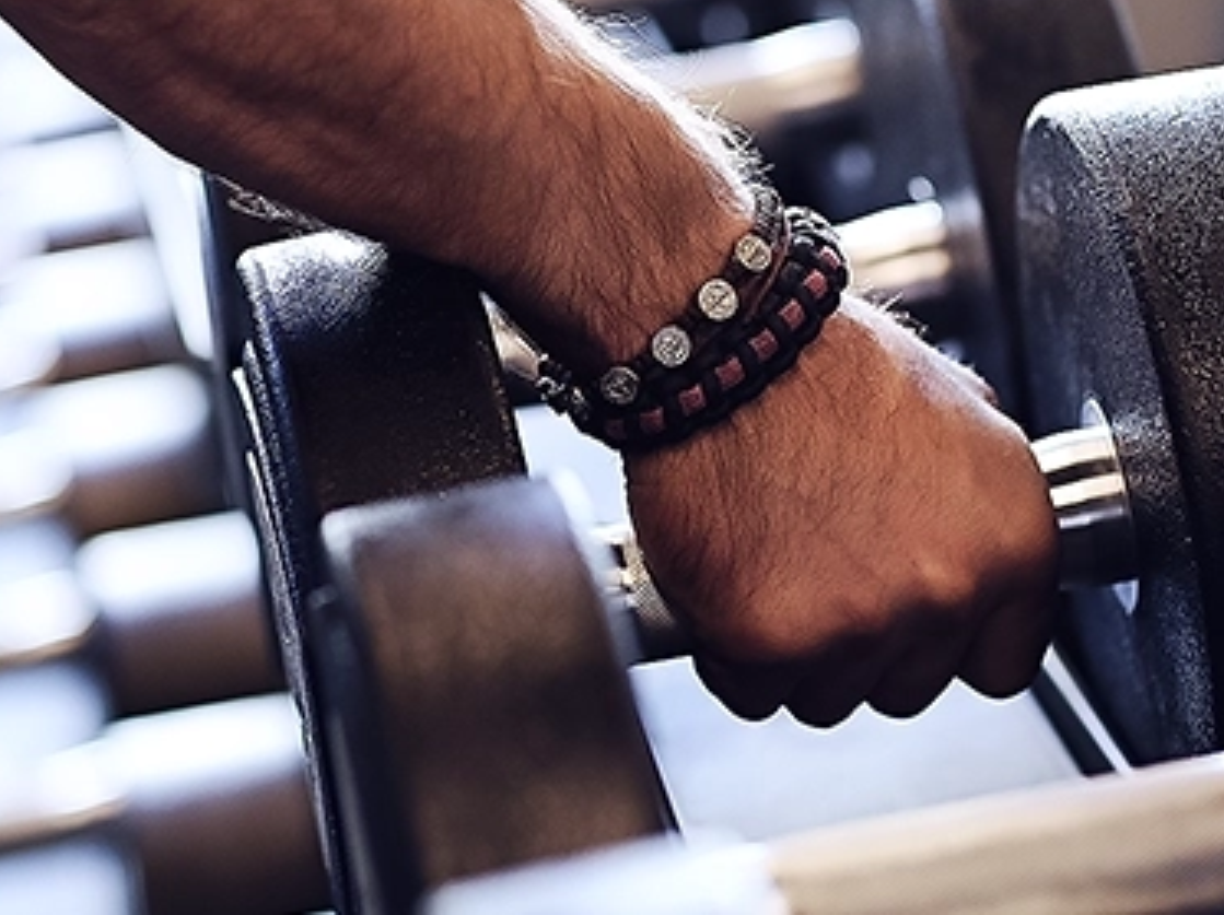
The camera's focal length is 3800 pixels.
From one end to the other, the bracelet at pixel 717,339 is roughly 2.9 inches.
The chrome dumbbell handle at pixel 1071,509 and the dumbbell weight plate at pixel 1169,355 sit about 2.3 inches from each other.
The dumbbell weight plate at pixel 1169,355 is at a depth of 33.5 inches.
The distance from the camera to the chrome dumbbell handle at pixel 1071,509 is 35.1 inches.
